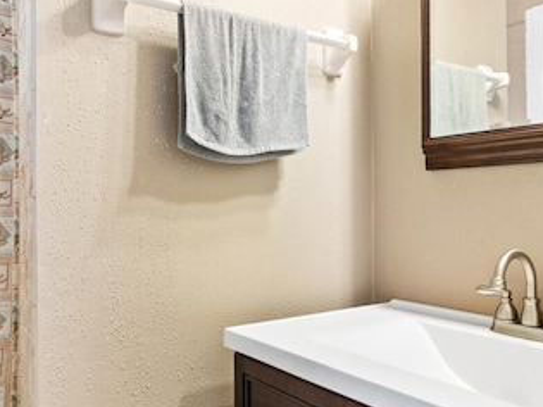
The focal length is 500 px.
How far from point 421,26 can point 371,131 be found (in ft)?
0.99

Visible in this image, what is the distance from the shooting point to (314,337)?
1005 millimetres

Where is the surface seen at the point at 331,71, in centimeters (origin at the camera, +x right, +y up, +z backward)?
(16, 35, -137)

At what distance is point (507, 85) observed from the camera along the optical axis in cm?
117

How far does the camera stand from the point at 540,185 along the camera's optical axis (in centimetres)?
111

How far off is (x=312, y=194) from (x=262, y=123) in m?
0.27

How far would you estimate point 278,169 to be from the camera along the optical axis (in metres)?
1.29

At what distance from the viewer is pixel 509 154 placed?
1.15 metres

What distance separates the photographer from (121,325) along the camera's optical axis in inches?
40.9

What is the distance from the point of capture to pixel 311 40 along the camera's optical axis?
1.27 meters

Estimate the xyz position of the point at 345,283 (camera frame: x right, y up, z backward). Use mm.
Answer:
(202, -225, -1414)

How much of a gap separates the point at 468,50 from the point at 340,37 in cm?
30

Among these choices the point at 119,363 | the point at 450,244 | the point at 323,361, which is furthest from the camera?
the point at 450,244

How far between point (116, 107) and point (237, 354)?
1.89ft

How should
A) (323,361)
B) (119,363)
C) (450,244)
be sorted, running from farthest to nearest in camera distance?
1. (450,244)
2. (119,363)
3. (323,361)

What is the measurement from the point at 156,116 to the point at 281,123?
30 centimetres

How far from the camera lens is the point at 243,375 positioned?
39.7 inches

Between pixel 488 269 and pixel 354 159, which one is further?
pixel 354 159

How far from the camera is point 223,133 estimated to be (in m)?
1.12

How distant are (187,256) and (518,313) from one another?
719mm

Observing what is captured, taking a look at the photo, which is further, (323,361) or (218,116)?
(218,116)

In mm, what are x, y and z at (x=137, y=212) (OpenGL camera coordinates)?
(-293, -21, -1068)

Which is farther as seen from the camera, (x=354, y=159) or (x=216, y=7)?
(x=354, y=159)
